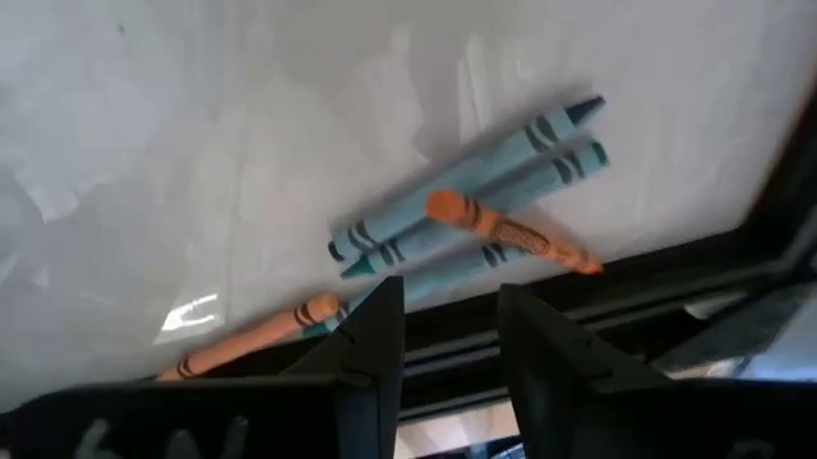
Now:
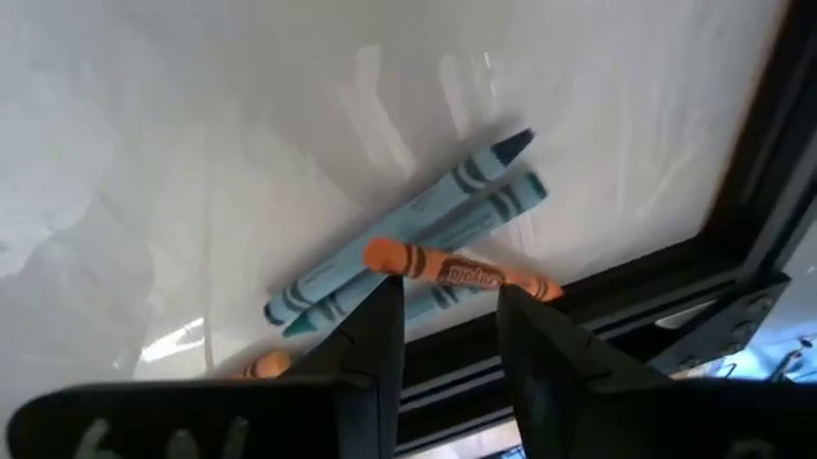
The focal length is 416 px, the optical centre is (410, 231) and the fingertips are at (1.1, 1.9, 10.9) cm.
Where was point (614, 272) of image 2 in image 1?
[654, 255]
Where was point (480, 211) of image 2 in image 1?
[543, 172]
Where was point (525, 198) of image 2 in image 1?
[587, 160]
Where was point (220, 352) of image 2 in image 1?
[277, 288]
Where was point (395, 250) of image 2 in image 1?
[455, 203]
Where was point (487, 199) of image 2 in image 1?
[551, 162]
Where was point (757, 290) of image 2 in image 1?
[788, 287]
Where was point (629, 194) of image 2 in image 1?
[680, 176]
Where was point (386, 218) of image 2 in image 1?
[458, 165]
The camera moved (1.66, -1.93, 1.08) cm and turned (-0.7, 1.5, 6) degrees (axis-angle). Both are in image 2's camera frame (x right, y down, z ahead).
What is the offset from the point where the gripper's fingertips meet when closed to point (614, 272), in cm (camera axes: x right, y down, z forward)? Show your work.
Same point in image 1: (654, 255)
Lens distortion: small
Corrected for the turn = (654, 255) rotated by (0.7, -1.5, -6) degrees = (640, 225)
Shift in y = 225 - 272 = -47 px
Pixels from centre = 225 - 231 = -6 px
Depth = (focal length * move down - pixels from centre * move ahead) / shift = (416 * (-1.93) - (-6) * 1.08) / (-47) = (-802.88 - (-6.48)) / (-47) = -796.4 / (-47) = 16.9 cm
Right of the camera = (x - centre x) * depth / focal length = (614 - 410) * 16.9 / 416 = 8.3 cm
Down from the camera = (y - centre y) * depth / focal length = (272 - 231) * 16.9 / 416 = 1.7 cm
Offset = (right, down, depth) - fingertips = (8.3, 1.7, 16.9) - (1.1, 1.9, 10.9) = (7.2, -0.2, 6.0) cm
Between the fingers? no
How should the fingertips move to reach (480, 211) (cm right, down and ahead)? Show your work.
Same point in image 1: (543, 172)
Lens distortion: small
Corrected for the turn = (543, 172) rotated by (0.7, -1.5, -6) degrees = (524, 154)
Shift in y = 154 - 211 = -57 px
Pixels from centre = 154 - 231 = -77 px
Depth = (focal length * move down - pixels from centre * move ahead) / shift = (416 * (-1.93) - (-77) * 1.08) / (-57) = (-802.88 - (-83.16)) / (-57) = -719.72 / (-57) = 12.6 cm
Right of the camera = (x - centre x) * depth / focal length = (480 - 410) * 12.6 / 416 = 2.1 cm
Down from the camera = (y - centre y) * depth / focal length = (211 - 231) * 12.6 / 416 = -0.6 cm
Offset = (right, down, depth) - fingertips = (2.1, -0.6, 12.6) - (1.1, 1.9, 10.9) = (1.0, -2.5, 1.7) cm
Between the fingers? no
